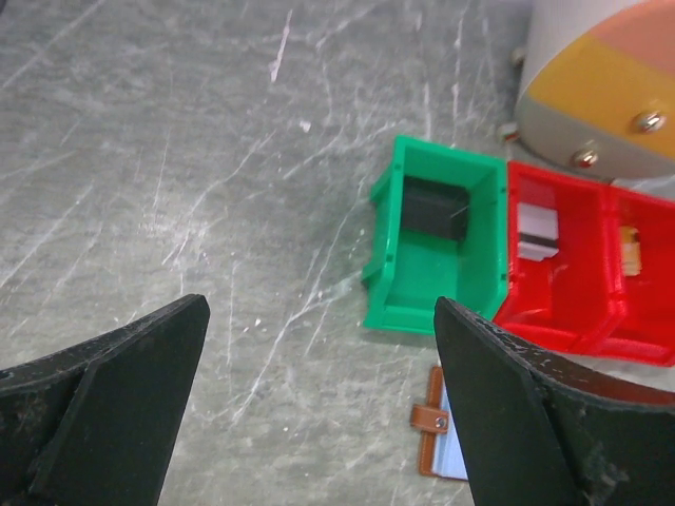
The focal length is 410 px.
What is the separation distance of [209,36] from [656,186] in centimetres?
61.3

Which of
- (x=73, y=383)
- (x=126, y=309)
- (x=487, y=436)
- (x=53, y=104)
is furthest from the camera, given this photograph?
(x=53, y=104)

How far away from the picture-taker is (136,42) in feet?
1.447

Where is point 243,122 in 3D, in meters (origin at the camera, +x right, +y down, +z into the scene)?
(-0.101, -0.144, 0.446)

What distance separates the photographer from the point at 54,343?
13.97 inches

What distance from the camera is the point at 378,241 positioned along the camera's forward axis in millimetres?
417

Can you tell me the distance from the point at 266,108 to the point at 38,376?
427mm

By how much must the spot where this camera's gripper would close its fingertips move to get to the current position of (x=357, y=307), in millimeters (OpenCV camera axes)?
(20, 34, 275)

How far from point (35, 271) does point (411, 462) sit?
39.1 cm

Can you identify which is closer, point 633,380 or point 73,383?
point 73,383

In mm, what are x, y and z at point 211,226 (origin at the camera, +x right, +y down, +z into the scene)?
(-124, -30, 411)

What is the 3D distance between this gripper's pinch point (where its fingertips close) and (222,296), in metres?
0.272

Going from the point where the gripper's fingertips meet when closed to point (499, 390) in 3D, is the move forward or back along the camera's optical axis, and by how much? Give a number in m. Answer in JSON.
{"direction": "back", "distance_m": 0.058}

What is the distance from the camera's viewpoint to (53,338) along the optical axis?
0.356 metres

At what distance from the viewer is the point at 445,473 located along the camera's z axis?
15.28 inches

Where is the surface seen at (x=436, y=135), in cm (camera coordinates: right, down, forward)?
(12.1, -14.6, 49.9)

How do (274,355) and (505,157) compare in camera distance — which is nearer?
(274,355)

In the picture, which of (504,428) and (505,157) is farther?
(505,157)

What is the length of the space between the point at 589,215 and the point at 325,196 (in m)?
0.286

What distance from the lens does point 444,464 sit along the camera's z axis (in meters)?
0.390

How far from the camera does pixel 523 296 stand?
47.1 centimetres

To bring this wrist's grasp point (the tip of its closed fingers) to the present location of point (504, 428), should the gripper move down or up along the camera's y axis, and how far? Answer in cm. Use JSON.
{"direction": "down", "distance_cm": 1.8}

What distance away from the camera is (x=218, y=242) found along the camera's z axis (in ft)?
1.340

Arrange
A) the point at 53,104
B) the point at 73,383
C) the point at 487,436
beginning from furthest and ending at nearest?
the point at 53,104, the point at 487,436, the point at 73,383

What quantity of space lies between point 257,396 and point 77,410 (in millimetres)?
325

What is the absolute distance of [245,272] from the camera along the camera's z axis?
40.7cm

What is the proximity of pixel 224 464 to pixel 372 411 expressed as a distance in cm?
14.4
